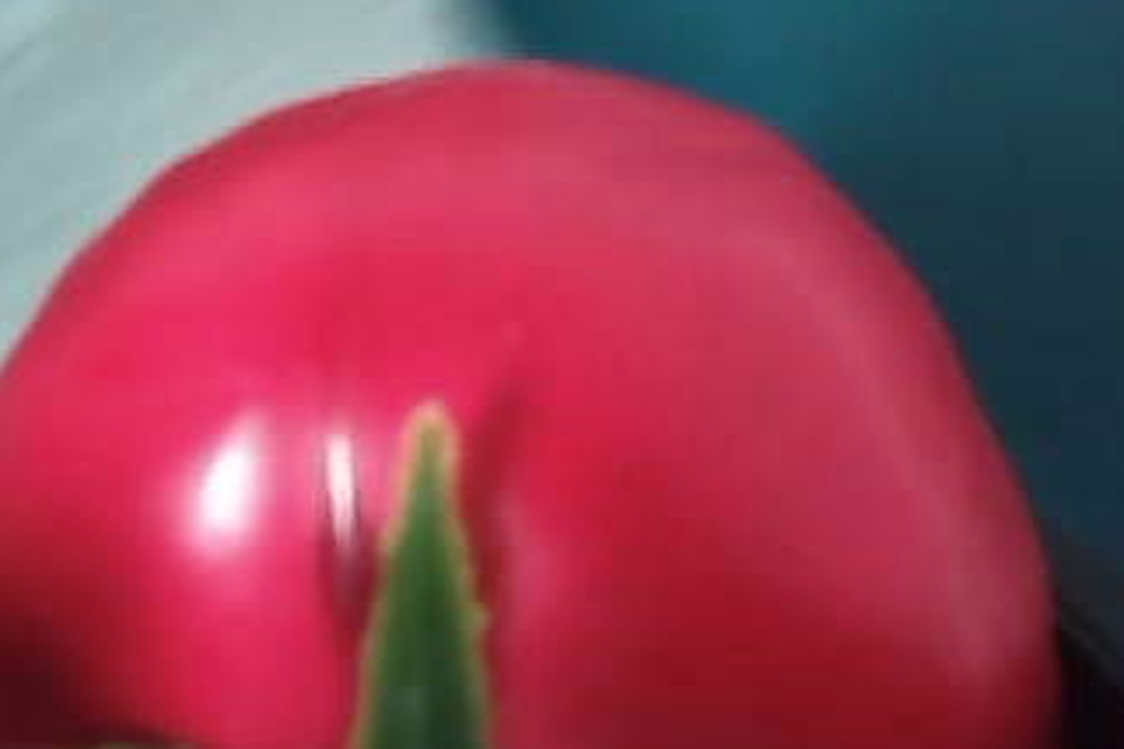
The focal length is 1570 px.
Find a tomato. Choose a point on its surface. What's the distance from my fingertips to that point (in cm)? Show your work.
Where the fingertips would meet: pixel (485, 528), depth: about 12.3 cm
Tomato: pixel (768, 642), depth: about 8.1 cm
Ahead = object depth - fingertip depth = 8.1 - 12.3 = -4.2 cm
Right of the fingertips: about 1.4 cm
Down from the fingertips: about -0.4 cm
Straight-line distance = sqrt(ahead^2 + right^2 + down^2) = sqrt((-4.2)^2 + 1.4^2 + (-0.4)^2) = 4.4 cm
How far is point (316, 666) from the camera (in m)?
0.08
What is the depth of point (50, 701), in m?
0.08
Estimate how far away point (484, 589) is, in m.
0.08
